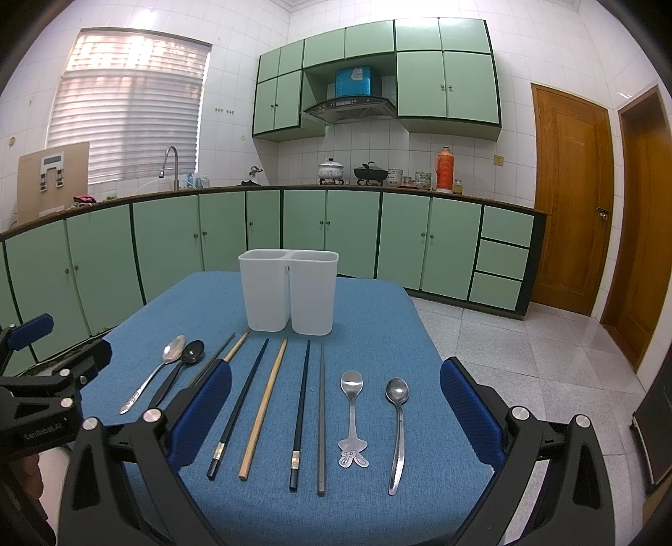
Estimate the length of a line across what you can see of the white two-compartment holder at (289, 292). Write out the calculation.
Actual size ≈ 14.8 cm
Edges: (241, 287), (335, 294)
Size in pixels = √((335 − 241)² + (294 − 287)²) = 94 px
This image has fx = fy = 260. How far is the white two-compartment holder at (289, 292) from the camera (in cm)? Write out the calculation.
Distance = focal length × actual size ÷ size in pixels = 260 × 14.8 ÷ 94 = 40.9 cm
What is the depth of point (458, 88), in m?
1.323
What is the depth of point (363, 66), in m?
1.717
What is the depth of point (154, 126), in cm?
140.3
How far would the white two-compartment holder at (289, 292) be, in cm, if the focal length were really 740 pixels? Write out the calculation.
Distance = focal length × actual size ÷ size in pixels = 740 × 14.8 ÷ 94 = 116.5 cm
